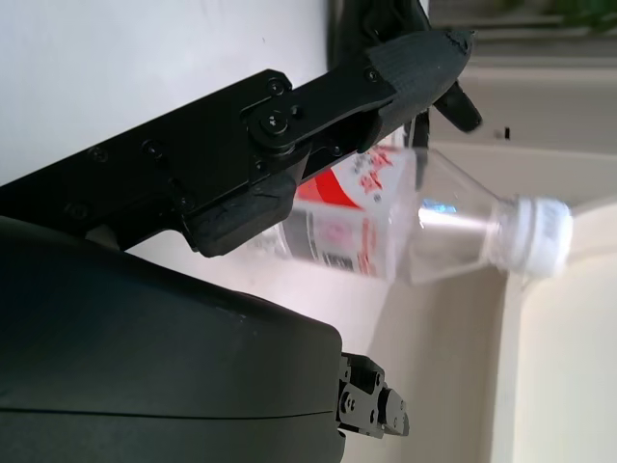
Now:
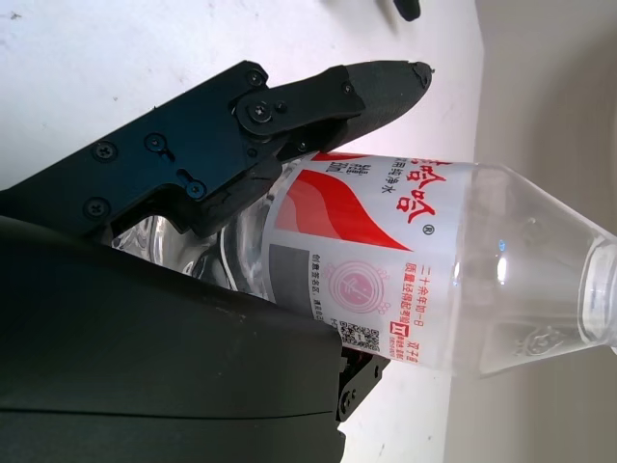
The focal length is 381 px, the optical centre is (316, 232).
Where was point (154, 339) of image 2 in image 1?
on the gripper
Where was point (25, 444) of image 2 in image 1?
on the gripper
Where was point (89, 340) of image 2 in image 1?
on the gripper
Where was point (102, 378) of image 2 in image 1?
on the gripper
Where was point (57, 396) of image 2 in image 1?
on the gripper
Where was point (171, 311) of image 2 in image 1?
on the gripper
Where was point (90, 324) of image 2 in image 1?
on the gripper
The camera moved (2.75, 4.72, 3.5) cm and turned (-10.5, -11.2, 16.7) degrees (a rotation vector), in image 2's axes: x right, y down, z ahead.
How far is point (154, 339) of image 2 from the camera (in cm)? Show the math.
Same point in image 1: it moves with the camera, so can't triangulate
Depth by eye ≈ 5.5 cm
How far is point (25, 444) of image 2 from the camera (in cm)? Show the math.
Same point in image 1: it moves with the camera, so can't triangulate
Depth by eye ≈ 4.4 cm
